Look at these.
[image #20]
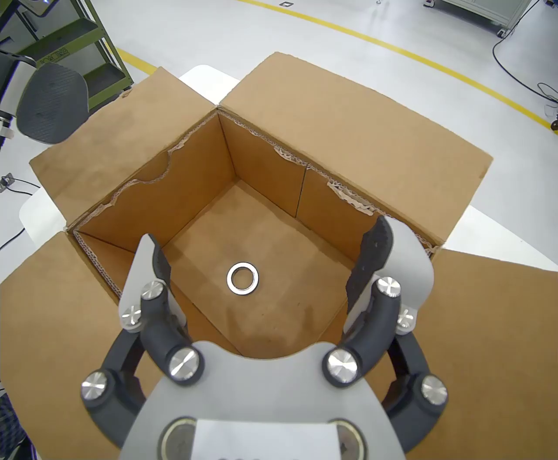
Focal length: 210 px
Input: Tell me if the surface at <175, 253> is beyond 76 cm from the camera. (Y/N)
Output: N.
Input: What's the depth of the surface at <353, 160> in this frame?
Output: Approx. 21.7 cm.
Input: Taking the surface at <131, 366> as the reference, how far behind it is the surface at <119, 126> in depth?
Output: Approx. 18.6 cm.
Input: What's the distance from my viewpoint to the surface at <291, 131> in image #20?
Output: Approx. 24.0 cm.
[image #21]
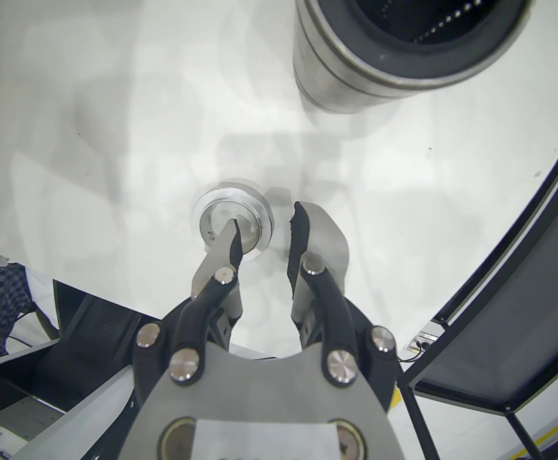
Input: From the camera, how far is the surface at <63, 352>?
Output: Approx. 45.4 cm.
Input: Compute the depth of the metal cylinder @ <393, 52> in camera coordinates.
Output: Approx. 3.9 cm.
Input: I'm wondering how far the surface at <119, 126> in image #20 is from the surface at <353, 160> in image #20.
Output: Approx. 29.1 cm.
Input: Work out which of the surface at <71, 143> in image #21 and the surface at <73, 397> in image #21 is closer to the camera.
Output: The surface at <71, 143> in image #21.
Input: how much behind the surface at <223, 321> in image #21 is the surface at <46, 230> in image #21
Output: Approx. 7.5 cm.
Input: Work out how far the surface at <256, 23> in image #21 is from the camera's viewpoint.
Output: Approx. 9.3 cm.
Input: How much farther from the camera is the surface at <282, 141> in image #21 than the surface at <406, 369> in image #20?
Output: 4.5 cm.
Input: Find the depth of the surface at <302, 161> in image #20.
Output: Approx. 23.6 cm.
